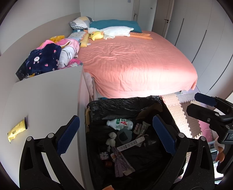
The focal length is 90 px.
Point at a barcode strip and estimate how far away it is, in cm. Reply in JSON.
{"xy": [131, 145], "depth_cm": 39.2}
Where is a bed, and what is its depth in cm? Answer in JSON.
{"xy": [135, 64], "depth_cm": 82.9}
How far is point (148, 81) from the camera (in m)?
0.883
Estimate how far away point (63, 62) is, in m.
0.538
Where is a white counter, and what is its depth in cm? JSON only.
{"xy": [43, 105], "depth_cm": 21.5}
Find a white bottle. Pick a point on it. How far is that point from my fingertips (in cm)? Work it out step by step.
Where the fingertips would meet: pixel (116, 116), depth ≈ 13.1 cm
White bottle: pixel (120, 123), depth ≈ 45.6 cm
Ahead = object depth - fingertip depth = 45.6 - 13.1 = 32.5 cm
Right of the fingertips ≈ 1.7 cm
Down from the fingertips ≈ 12.8 cm
Distance = sqrt(ahead^2 + right^2 + down^2) = sqrt(32.5^2 + 1.7^2 + 12.8^2) = 35.0 cm
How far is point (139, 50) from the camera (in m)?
1.001
